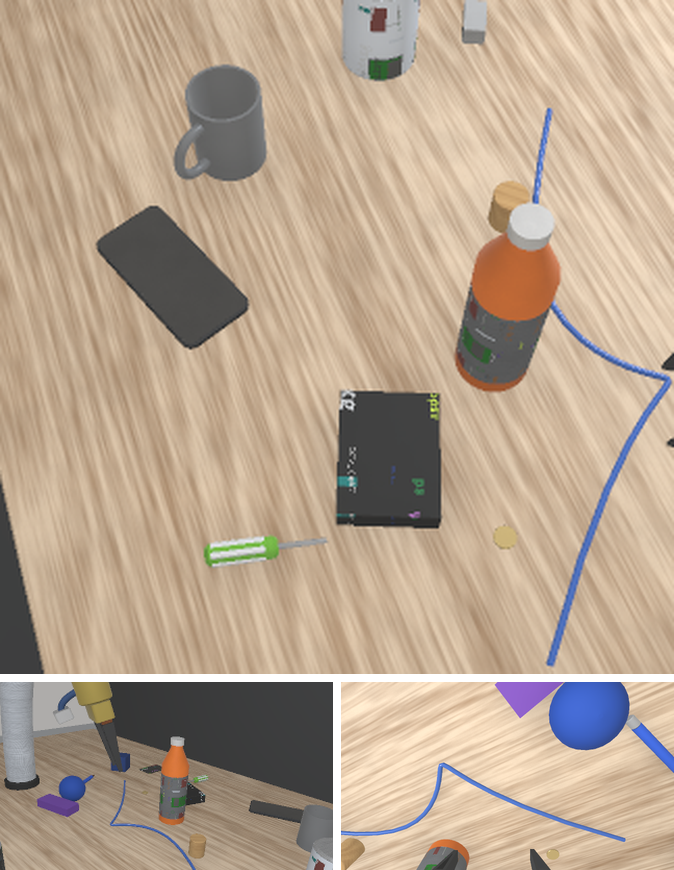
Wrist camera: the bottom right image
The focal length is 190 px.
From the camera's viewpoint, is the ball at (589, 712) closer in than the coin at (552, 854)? yes
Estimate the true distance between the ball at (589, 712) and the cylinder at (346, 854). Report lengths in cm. 34.7
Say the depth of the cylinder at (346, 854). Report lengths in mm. 266
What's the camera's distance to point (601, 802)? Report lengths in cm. 24.3
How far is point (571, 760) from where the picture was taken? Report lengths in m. 0.225
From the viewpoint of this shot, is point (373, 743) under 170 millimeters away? no
